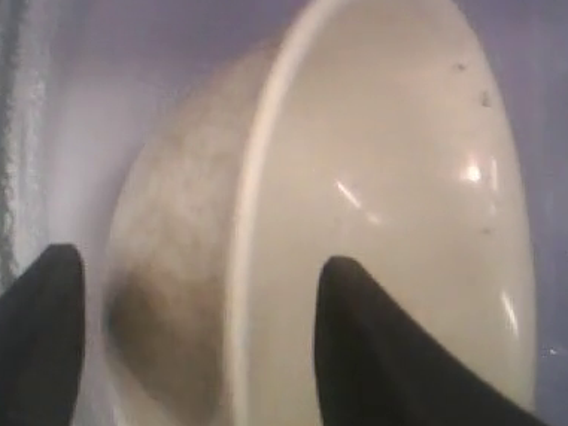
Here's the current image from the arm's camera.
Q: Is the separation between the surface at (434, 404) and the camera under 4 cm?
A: no
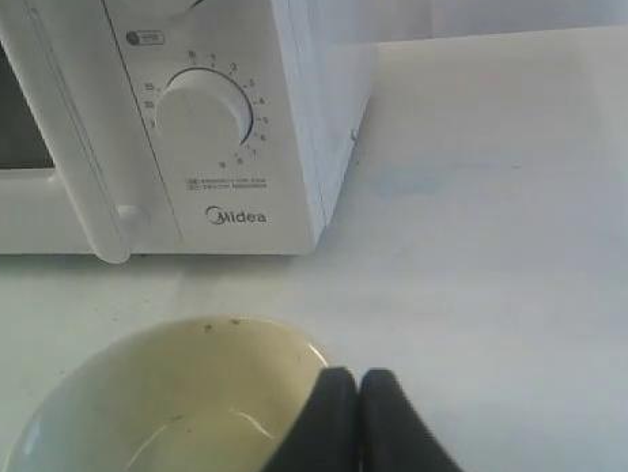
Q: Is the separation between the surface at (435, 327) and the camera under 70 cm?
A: yes
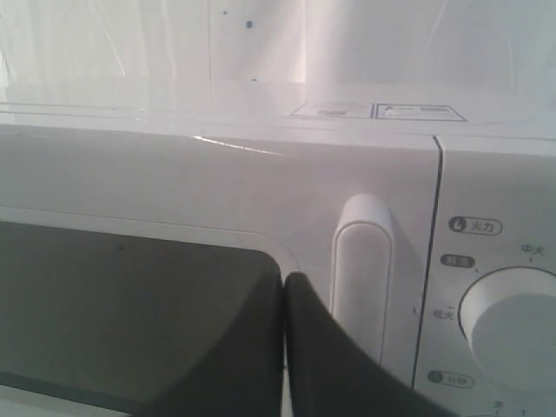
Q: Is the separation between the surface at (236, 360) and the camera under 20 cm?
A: yes
